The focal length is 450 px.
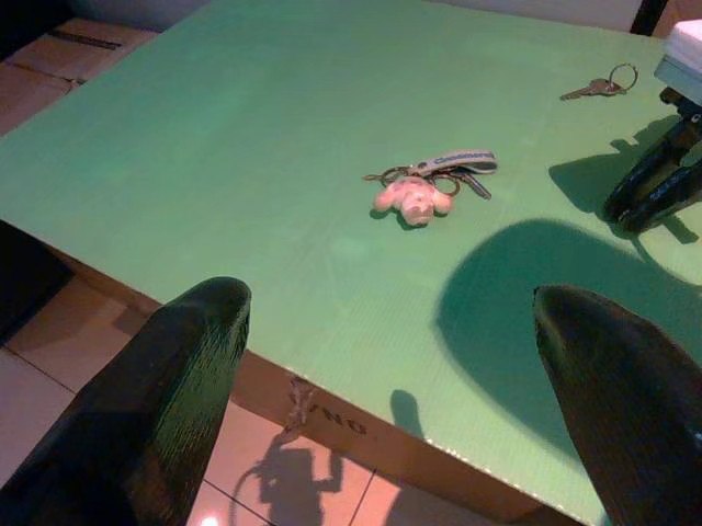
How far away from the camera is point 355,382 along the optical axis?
250 millimetres

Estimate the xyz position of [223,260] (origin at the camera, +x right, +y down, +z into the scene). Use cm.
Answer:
(-9.3, -0.6, 30.6)

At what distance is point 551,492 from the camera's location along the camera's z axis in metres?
0.21

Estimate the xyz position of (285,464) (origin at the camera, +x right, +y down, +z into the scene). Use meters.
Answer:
(-0.124, 0.328, 0.756)

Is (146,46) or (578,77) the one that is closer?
(578,77)

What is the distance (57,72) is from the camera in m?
0.68

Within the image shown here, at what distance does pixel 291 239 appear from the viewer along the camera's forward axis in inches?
12.31

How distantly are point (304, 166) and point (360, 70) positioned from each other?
142 millimetres

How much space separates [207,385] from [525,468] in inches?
7.70

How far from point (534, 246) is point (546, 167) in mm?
81

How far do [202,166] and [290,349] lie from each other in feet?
0.62

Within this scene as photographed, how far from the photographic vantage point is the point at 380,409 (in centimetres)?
24.0

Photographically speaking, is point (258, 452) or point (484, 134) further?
point (258, 452)

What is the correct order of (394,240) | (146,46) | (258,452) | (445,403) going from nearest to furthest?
1. (445,403)
2. (394,240)
3. (146,46)
4. (258,452)

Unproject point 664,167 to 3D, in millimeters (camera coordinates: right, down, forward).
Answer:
(187, -64, 273)

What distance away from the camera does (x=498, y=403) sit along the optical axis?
0.785 feet

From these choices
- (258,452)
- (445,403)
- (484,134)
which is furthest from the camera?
(258,452)

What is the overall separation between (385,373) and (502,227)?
0.13m

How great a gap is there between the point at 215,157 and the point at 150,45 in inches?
8.97

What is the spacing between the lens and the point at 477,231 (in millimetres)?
307

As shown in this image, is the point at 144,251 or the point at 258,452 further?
the point at 258,452

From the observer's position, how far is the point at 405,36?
0.47 meters

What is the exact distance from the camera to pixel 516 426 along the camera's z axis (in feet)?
0.76
